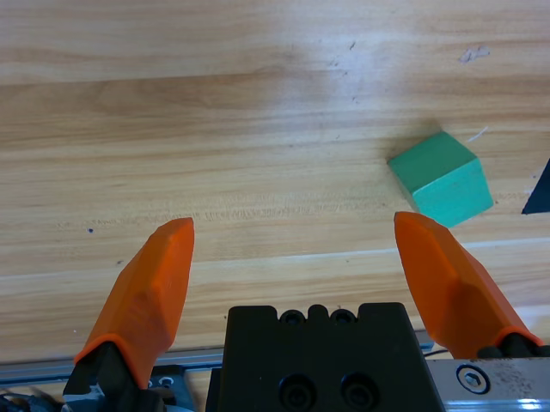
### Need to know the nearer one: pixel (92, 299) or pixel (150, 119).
pixel (150, 119)

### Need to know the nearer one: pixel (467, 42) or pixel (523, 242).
pixel (467, 42)

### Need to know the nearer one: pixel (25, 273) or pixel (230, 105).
pixel (230, 105)

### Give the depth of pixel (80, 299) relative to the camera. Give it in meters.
0.28

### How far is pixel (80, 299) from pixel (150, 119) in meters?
0.17

